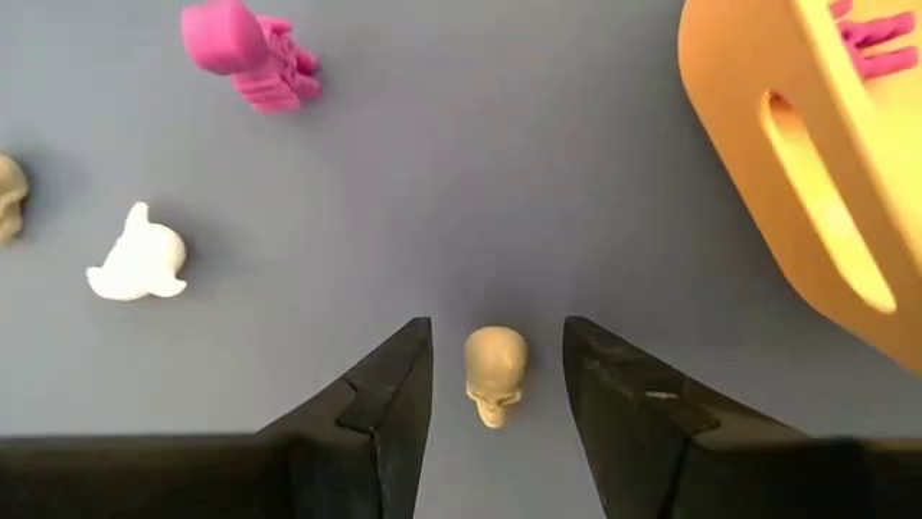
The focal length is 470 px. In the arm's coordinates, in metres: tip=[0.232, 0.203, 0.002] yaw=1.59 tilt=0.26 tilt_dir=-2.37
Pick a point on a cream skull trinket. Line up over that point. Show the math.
Cream skull trinket: pixel (494, 376)
Where the gripper would land: (503, 339)
Offset right in the image ≈ -0.001 m
Offset up in the image ≈ -0.007 m
Image right, in the arm's axes = (cos(yaw), sin(yaw)) = (cos(1.59), sin(1.59)) = (-0.019, 1.000)
Image up, in the arm's axes = (-sin(yaw), cos(yaw)) = (-1.000, -0.019)
Move = offset right * image right + offset up * image up = -0.001 * (-0.019, 1.000) + (-0.007) * (-1.000, -0.019) = (0.007, -0.001) m
Target = tip + move = (0.232, 0.203) + (0.007, -0.001) = (0.239, 0.202) m
Length of the move = sqrt(0.007^2 + (-0.001)^2) = 0.007 m
Lined up already (within 0.02 m)? 0.007 < 0.02, so yes
